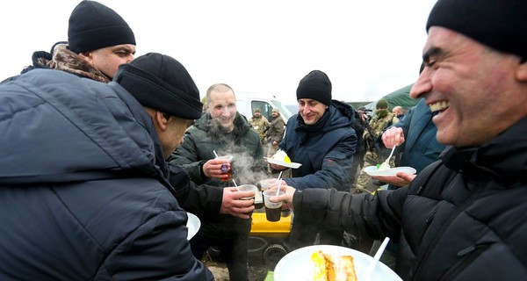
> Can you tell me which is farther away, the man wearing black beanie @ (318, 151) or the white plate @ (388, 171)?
man wearing black beanie
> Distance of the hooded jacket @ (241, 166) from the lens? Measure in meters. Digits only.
1.7
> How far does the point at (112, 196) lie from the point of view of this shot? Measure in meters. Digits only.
0.7
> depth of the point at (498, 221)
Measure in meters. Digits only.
0.7
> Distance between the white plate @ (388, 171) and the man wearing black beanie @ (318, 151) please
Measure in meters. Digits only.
0.4
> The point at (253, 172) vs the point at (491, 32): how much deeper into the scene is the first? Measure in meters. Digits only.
1.1
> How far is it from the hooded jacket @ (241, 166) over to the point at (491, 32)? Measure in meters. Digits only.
1.3
